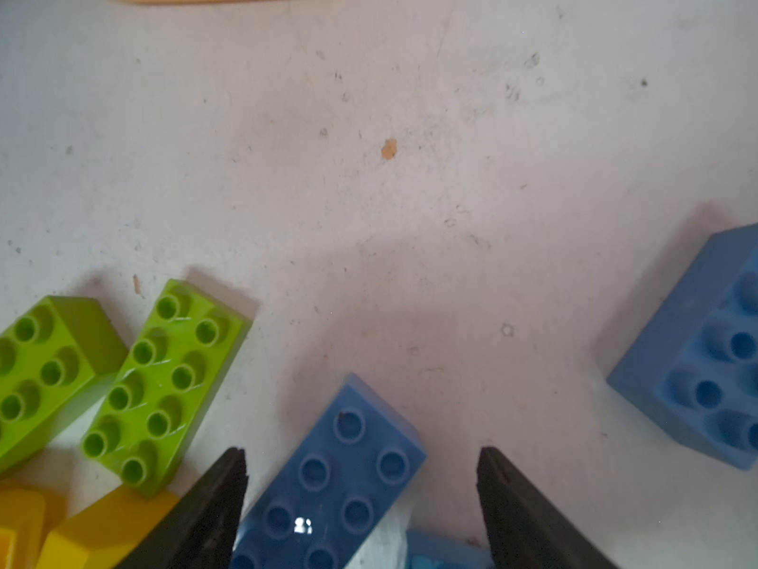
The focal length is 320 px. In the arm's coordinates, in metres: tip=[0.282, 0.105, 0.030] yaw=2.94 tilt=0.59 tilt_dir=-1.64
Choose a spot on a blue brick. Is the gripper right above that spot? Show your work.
Blue brick: pixel (345, 472)
Going straight down, the gripper lands at: (353, 464)
Error right in the picture ≈ -0.004 m
Error up in the picture ≈ -0.003 m
Picture right, in the arm's axes = (cos(yaw), sin(yaw)) = (cos(2.94), sin(2.94)) = (-0.980, 0.200)
Picture up, in the arm's axes = (-sin(yaw), cos(yaw)) = (-0.200, -0.980)
Move = error right · picture right + error up · picture up = -0.004 · (-0.980, 0.200) + (-0.003) · (-0.200, -0.980) = (0.005, 0.002) m
Goal = tip + move = (0.282, 0.105) + (0.005, 0.002) = (0.287, 0.107) m
Length of the move = √(0.005² + 0.002²) = 0.005 m
Lined up (within 0.02 m)? 0.005 < 0.02, so yes
